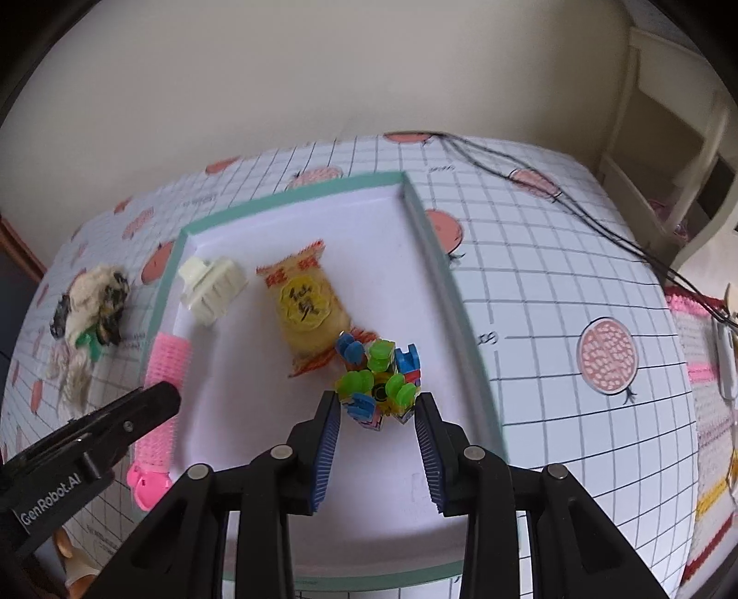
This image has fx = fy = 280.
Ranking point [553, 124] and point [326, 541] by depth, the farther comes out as point [553, 124].
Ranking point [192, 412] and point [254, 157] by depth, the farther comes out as point [254, 157].
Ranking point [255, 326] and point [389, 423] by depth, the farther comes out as point [255, 326].
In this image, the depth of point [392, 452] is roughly 148 millimetres.
